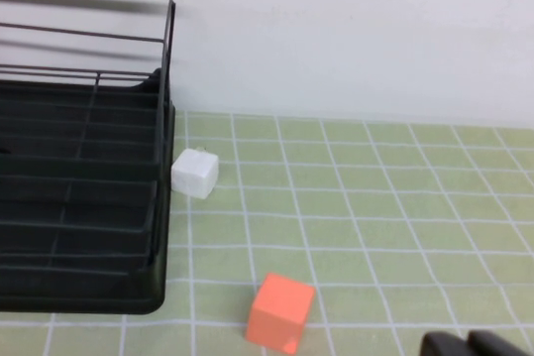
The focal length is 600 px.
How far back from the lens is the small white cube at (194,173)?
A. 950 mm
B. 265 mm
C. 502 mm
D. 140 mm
C. 502 mm

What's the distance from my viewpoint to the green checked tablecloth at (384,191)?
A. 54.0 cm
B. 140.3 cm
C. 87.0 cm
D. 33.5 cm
A. 54.0 cm

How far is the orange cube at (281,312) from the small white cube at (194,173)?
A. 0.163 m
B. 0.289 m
A. 0.163 m

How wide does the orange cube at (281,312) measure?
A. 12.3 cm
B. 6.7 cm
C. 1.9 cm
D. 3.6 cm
D. 3.6 cm

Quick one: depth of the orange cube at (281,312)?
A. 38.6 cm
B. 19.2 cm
A. 38.6 cm

